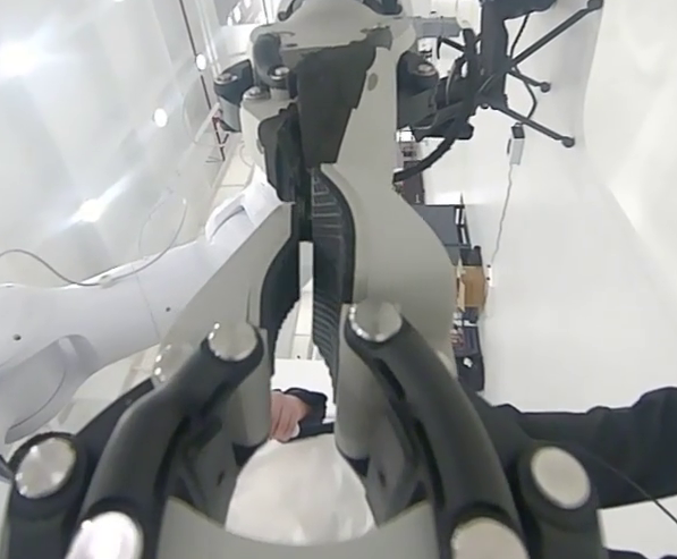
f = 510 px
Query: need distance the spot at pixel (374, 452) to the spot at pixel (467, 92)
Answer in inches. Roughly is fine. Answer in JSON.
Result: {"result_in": 102}
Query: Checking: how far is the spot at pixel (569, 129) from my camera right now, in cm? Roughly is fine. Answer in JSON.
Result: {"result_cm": 255}
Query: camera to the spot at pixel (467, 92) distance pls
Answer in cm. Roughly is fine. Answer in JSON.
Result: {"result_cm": 242}
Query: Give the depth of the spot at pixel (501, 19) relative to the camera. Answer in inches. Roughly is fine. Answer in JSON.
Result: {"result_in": 95}
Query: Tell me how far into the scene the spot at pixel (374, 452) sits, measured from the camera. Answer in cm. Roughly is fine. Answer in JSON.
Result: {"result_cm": 9}
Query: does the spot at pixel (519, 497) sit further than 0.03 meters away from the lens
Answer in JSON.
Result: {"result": true}
